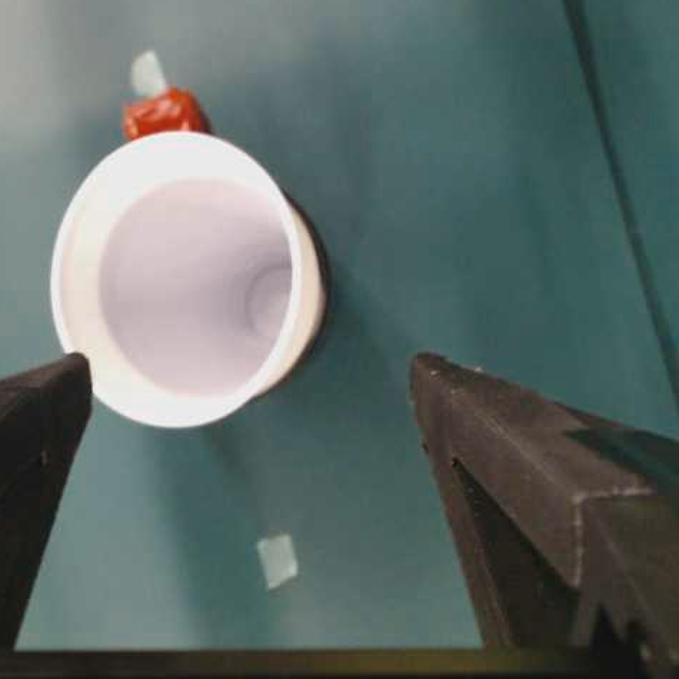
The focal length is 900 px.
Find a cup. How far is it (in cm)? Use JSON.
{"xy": [187, 292], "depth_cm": 29.4}
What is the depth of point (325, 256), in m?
0.33
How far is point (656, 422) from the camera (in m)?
0.32
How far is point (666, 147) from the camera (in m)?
0.32
